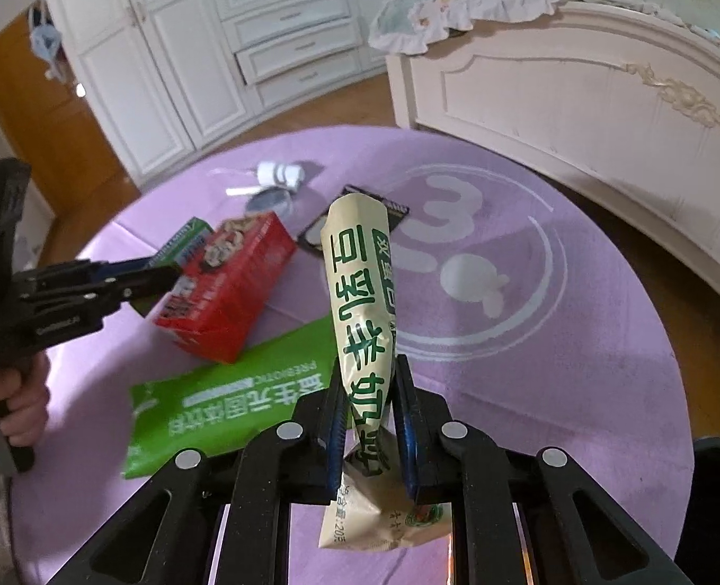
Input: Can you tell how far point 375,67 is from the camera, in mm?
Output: 2060
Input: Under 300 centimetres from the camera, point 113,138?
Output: yes
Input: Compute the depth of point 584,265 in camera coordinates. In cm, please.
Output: 16.0
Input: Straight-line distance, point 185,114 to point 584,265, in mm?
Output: 2068
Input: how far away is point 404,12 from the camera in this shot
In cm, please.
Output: 73.1
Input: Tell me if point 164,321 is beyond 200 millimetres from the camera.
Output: no
